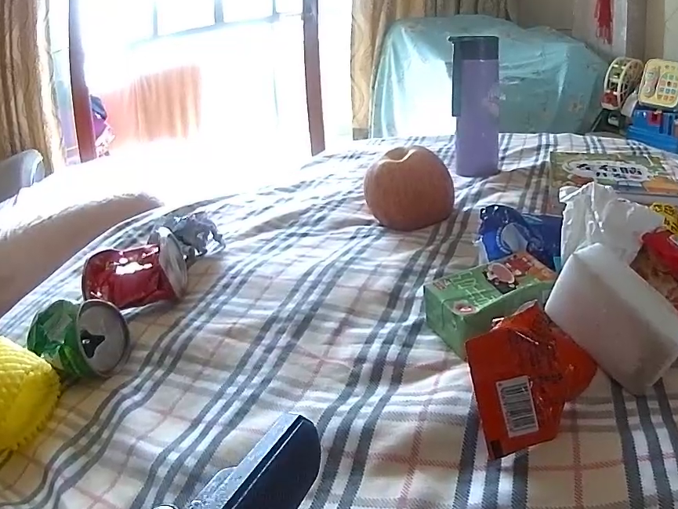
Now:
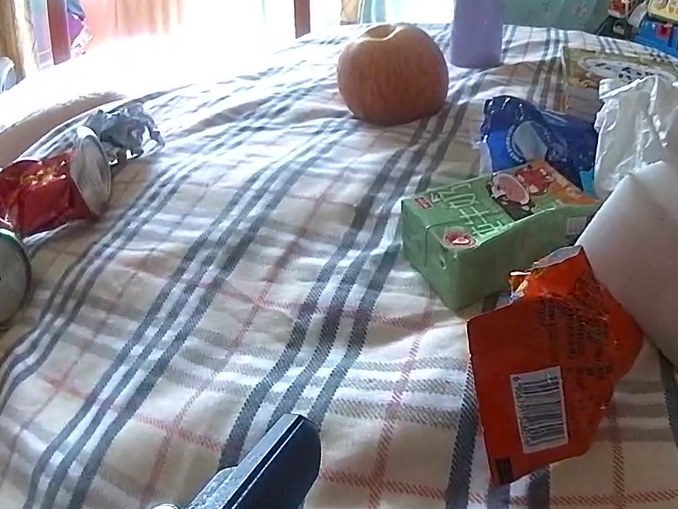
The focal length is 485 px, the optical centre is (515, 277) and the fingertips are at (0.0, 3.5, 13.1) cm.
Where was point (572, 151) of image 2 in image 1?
[547, 243]
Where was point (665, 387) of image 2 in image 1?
[613, 399]
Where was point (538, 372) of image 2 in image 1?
[513, 379]
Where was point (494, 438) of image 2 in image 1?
[488, 428]
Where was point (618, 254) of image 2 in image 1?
[569, 309]
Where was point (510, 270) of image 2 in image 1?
[492, 318]
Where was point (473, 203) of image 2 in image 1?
[474, 284]
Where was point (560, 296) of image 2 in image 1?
[523, 330]
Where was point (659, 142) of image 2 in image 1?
[599, 229]
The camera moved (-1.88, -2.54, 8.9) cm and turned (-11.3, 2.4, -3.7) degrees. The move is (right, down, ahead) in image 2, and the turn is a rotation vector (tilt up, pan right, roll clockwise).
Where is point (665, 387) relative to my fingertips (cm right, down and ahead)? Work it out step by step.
Same point in image 1: (613, 399)
Lens distortion: small
Without the rotation = (613, 399) rotated by (11.3, -2.4, 3.7) degrees = (585, 306)
Disparity in y = 306 - 387 = -81 px
Pixels from centre = 306 - 277 = 29 px
Depth = (focal length · move down - pixels from centre · move ahead) / disparity = (485 · (-2.54) - 29 · 8.9) / (-81) = (-1231.9 - 258.1) / (-81) = -1490 / (-81) = 18.4 cm
Right of the camera ≈ 6.0 cm
Down from the camera ≈ 4.4 cm
From the fingertips = (right, down, depth) - fingertips = (6.0, 4.4, 18.4) - (0.0, 3.5, 13.1) = (6.0, 0.9, 5.3) cm
Is that point where the fingertips would close? no
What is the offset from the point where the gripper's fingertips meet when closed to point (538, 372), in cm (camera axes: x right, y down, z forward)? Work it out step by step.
Same point in image 1: (513, 379)
Lens distortion: small
Without the rotation = (513, 379) rotated by (11.3, -2.4, 3.7) degrees = (489, 281)
Disparity in y = 281 - 372 = -91 px
Pixels from centre = 281 - 277 = 4 px
Depth = (focal length · move down - pixels from centre · move ahead) / disparity = (485 · (-2.54) - 4 · 8.9) / (-91) = (-1231.9 - 35.6) / (-91) = -1267.5 / (-91) = 13.9 cm
Right of the camera = (x - centre x) · depth / focal length = (538 - 515) · 13.9 / 485 = 0.7 cm
Down from the camera = (y - centre y) · depth / focal length = (372 - 277) · 13.9 / 485 = 2.7 cm
From the fingertips = (right, down, depth) - fingertips = (0.7, 2.7, 13.9) - (0.0, 3.5, 13.1) = (0.7, -0.8, 0.8) cm
Is that point where the fingertips would close? maybe
